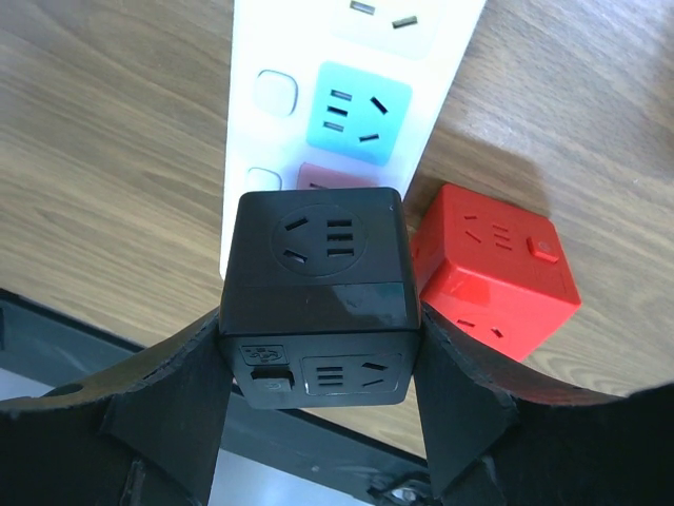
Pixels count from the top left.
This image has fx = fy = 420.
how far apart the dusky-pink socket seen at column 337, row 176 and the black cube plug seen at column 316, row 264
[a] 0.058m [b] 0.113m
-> [a]
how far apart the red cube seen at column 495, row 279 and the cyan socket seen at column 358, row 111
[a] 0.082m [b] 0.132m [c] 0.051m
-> [a]
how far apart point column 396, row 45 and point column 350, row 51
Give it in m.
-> 0.016m.
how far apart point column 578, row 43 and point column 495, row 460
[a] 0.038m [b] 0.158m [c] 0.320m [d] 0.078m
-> [b]
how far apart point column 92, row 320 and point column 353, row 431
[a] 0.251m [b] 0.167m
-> [a]
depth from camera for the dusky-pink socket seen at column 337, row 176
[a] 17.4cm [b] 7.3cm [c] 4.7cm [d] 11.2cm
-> [a]
